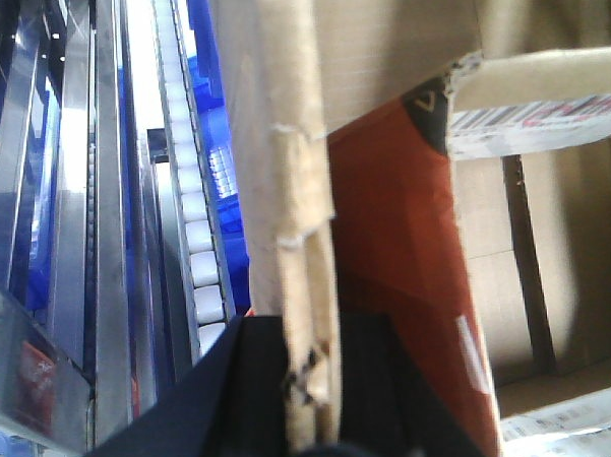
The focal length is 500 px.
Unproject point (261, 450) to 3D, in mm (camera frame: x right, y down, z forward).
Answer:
(-6, 32, 74)

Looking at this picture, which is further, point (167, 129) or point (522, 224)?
point (167, 129)

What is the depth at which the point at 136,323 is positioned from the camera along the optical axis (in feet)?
1.327

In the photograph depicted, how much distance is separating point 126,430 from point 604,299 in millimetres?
311

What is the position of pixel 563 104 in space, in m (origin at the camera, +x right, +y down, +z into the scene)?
(0.082, -0.040, 0.159)

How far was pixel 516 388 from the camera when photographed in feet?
0.951

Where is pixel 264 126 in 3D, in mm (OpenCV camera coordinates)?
(-6, -16, 76)

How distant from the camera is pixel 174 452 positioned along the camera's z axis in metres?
0.065

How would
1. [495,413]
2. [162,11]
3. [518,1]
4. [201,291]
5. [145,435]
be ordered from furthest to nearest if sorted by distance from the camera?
[162,11] → [201,291] → [518,1] → [495,413] → [145,435]

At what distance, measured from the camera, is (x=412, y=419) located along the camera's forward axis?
7.6cm

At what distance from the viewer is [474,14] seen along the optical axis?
300 mm

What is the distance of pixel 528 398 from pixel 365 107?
18.4 centimetres

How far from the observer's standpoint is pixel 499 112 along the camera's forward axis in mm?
156

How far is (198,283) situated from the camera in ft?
1.469

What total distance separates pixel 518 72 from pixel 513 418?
0.190 meters

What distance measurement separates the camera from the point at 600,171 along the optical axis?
0.308m

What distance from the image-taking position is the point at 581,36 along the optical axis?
29.9 cm

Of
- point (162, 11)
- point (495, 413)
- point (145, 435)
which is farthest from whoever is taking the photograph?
point (162, 11)

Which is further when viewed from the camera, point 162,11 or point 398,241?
point 162,11

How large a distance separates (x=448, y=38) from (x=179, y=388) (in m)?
0.277

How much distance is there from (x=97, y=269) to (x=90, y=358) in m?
0.076

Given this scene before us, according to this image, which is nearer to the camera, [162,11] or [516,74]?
[516,74]

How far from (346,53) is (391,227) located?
0.613 ft
